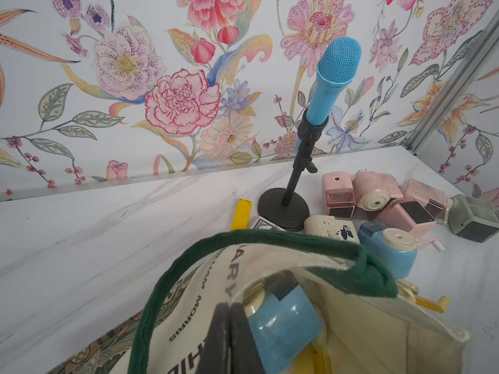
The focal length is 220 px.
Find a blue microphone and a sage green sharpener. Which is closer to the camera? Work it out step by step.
Blue microphone: pixel (337, 66), depth ≈ 26.3 cm
Sage green sharpener: pixel (475, 223), depth ≈ 43.8 cm
Compare the depths: 26.3 < 43.8
Answer: blue microphone
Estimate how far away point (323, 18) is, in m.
0.42
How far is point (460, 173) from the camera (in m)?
0.65
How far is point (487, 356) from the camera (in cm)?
32.5
